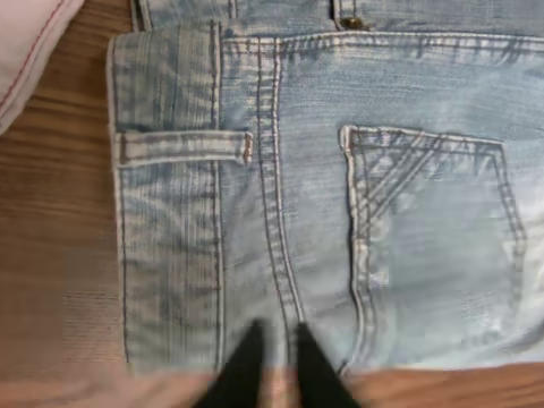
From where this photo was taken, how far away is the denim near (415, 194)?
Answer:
21.9 centimeters
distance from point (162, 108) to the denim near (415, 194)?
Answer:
15.0 centimeters
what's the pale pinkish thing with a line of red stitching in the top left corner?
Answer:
looks like a piece of fabric
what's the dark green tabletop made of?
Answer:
it's brown, and looks like wood
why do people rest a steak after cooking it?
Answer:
so it keeps its juices when cut
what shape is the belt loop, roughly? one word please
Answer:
rectangular
